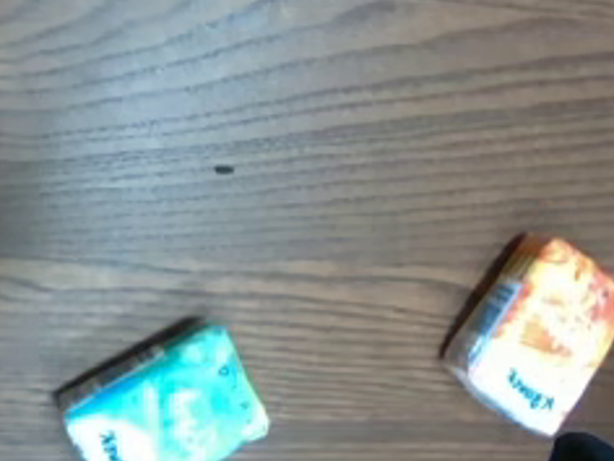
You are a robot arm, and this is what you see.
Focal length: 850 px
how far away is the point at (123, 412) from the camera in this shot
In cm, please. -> 33.7 cm
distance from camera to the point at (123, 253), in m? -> 0.357 m
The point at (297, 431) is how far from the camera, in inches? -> 15.7 in
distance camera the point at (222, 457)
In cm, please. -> 35.5 cm
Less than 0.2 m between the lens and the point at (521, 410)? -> no
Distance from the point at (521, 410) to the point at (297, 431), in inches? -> 3.8 in
